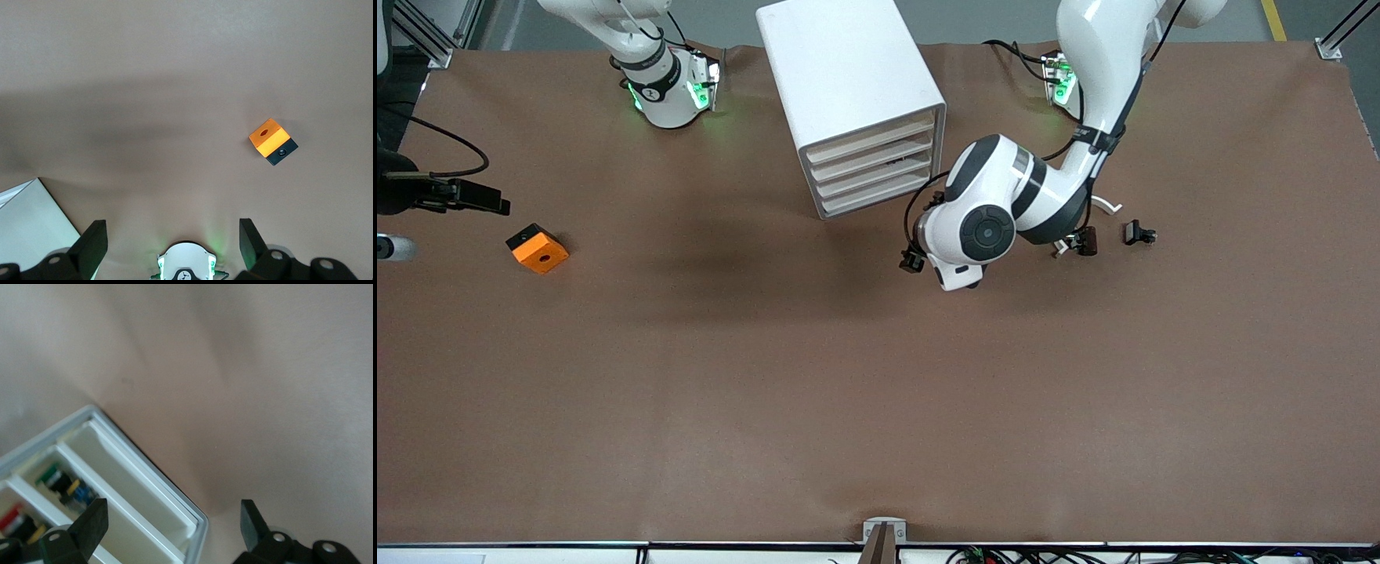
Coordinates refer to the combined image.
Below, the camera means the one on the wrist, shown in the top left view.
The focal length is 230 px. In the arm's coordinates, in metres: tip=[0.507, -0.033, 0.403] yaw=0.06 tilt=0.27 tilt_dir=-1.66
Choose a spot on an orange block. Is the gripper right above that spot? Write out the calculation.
Orange block: pixel (271, 140)
Spot straight below the gripper: (188, 103)
Error right in the picture ≈ 0.183 m
Error up in the picture ≈ -0.068 m
Picture right, in the arm's axes = (cos(yaw), sin(yaw)) = (cos(0.06), sin(0.06)) = (0.998, 0.060)
Picture up, in the arm's axes = (-sin(yaw), cos(yaw)) = (-0.060, 0.998)
Move = error right × picture right + error up × picture up = 0.183 × (0.998, 0.060) + (-0.068) × (-0.060, 0.998) = (0.187, -0.057) m
Target = tip + move = (0.507, -0.033) + (0.187, -0.057) = (0.694, -0.090) m
Distance to move = √(0.187² + (-0.057)²) = 0.195 m
Lined up (within 0.02 m)? 0.195 ≥ 0.02, so no
